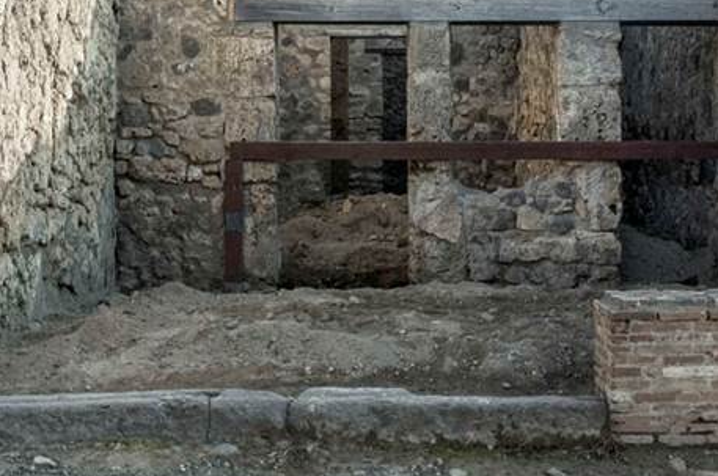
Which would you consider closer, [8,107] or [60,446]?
[60,446]

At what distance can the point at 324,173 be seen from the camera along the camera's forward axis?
14.6 metres

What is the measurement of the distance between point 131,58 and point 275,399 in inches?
164

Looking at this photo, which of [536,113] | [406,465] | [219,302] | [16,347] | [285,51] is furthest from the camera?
[285,51]

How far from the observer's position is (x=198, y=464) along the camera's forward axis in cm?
567

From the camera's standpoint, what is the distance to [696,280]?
1009 centimetres

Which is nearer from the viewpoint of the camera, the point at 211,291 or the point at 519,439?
the point at 519,439

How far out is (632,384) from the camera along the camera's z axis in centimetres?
590

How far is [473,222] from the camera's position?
943 centimetres

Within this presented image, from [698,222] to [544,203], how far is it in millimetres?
1833

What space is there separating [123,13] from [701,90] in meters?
4.72

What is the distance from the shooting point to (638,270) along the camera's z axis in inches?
406

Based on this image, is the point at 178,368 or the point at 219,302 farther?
the point at 219,302

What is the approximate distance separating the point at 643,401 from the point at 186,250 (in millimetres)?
4450

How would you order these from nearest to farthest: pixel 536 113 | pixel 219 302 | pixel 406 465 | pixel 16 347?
pixel 406 465 < pixel 16 347 < pixel 219 302 < pixel 536 113

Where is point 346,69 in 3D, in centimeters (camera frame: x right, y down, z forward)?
(-14, -186, 1414)

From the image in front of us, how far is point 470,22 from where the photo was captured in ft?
30.5

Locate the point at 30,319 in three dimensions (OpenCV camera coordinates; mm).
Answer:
(-1848, 456, 7331)

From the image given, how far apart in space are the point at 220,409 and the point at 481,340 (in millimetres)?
1698

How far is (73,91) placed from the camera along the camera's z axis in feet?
26.8

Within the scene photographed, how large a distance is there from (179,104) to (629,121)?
16.8ft

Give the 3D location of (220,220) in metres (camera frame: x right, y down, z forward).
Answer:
(-1.01, -0.13, 9.45)

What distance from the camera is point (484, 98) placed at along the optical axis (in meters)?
12.5
